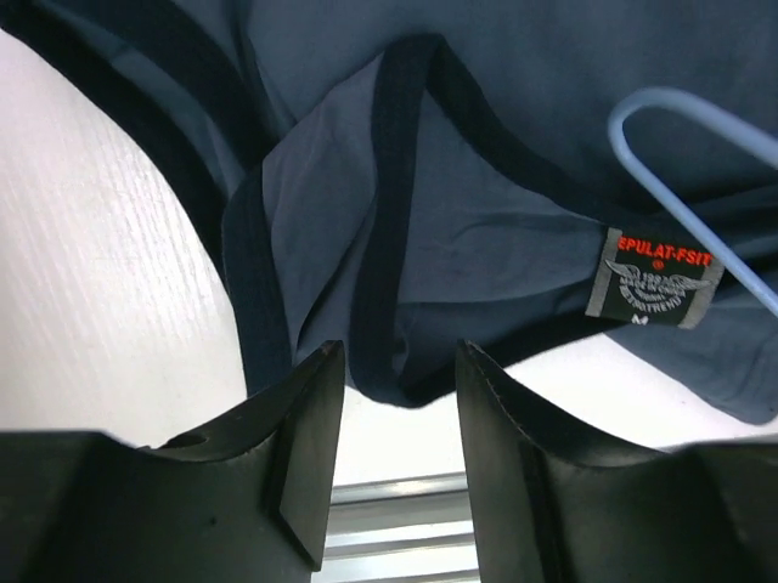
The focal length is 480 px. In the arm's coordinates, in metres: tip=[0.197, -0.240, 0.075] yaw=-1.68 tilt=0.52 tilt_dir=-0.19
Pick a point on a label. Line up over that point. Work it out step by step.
Label: pixel (652, 279)
Spot straight below the gripper: (397, 337)
Error right in the picture ≈ 0.096 m
Error up in the picture ≈ 0.012 m
Picture right, in the arm's axes = (cos(yaw), sin(yaw)) = (cos(-1.68), sin(-1.68)) = (-0.109, -0.994)
Picture up, in the arm's axes = (-sin(yaw), cos(yaw)) = (0.994, -0.109)
Move = error right · picture right + error up · picture up = 0.096 · (-0.109, -0.994) + 0.012 · (0.994, -0.109) = (0.001, -0.097) m
Goal = tip + move = (0.197, -0.240) + (0.001, -0.097) = (0.198, -0.337) m
Length of the move = √(0.001² + (-0.097)²) = 0.097 m
Lined up already (within 0.02 m)? 0.097 ≥ 0.02, so no
